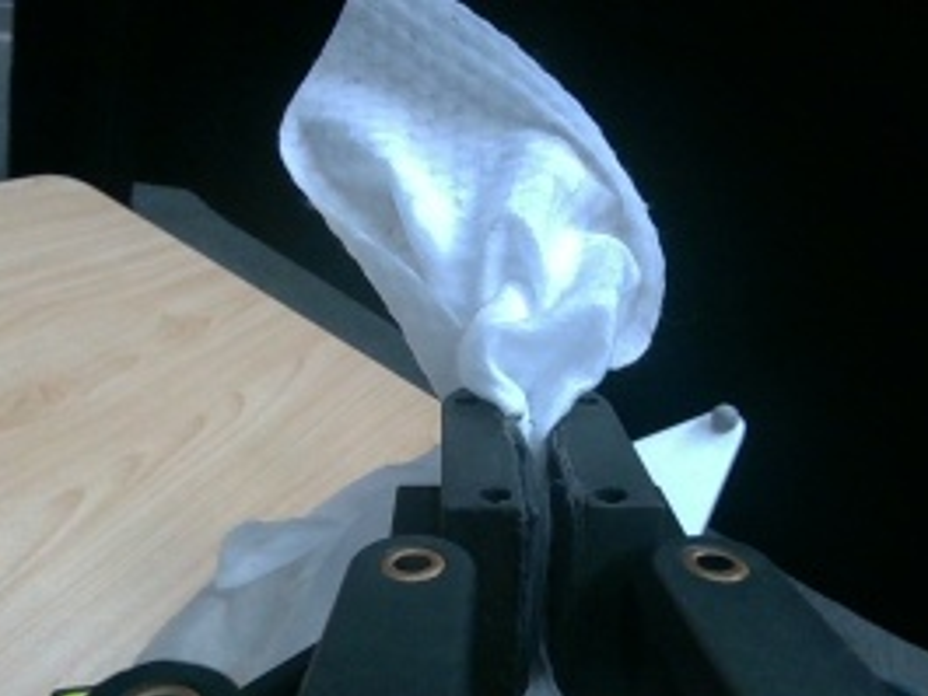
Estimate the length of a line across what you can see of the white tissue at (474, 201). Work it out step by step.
Physical size ~ 4.3 cm
Edge pixels: (370, 272), (594, 122)
Apparent size = sqrt((594 - 370)**2 + (272 - 122)**2) = 270 px
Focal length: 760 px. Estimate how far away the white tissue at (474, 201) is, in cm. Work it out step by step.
Distance from the camera = focal length * physical size / apparent size = 760 * 4.3 / 270 = 12.1 cm
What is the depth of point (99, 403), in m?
0.39
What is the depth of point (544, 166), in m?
0.12
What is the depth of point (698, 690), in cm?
6.1
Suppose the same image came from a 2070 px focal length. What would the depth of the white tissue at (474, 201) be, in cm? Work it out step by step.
Distance from the camera = focal length * physical size / apparent size = 2070 * 4.3 / 270 = 33.0 cm
